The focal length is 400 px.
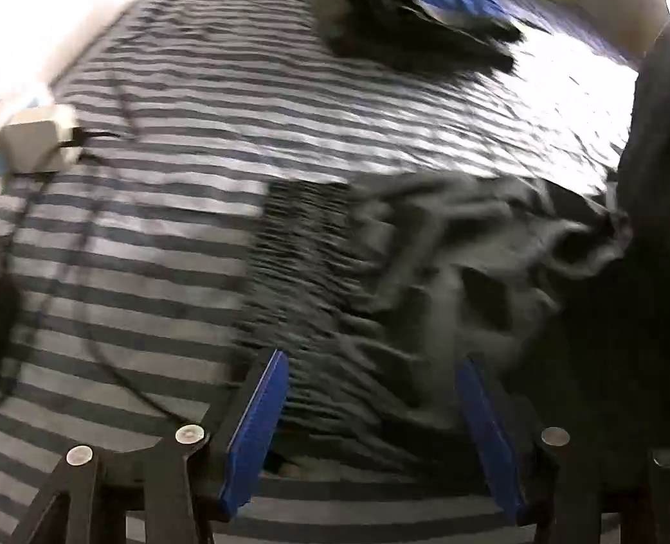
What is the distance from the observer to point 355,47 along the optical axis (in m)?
0.38

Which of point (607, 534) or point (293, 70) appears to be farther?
point (293, 70)

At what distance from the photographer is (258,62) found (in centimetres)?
36.2

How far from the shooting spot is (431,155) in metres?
0.33

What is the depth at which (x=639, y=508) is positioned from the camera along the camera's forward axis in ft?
0.16

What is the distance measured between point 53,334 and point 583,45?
1.12m

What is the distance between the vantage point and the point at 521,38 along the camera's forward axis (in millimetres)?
403

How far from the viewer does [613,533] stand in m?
0.16

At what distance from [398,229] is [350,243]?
3.1 cm

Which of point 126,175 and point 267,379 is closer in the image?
point 267,379

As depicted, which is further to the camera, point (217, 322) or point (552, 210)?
point (552, 210)

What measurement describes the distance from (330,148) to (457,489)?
0.845 ft

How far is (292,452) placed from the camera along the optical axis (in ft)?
0.58

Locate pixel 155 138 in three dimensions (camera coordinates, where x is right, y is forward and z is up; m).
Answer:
(-0.146, 0.282, 0.104)

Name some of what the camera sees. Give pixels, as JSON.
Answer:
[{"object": "white charger", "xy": [36, 135]}]

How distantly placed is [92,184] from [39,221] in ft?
0.16

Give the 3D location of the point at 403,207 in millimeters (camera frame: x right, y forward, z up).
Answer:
(42, 238, 39)

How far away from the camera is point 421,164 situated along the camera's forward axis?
0.32m
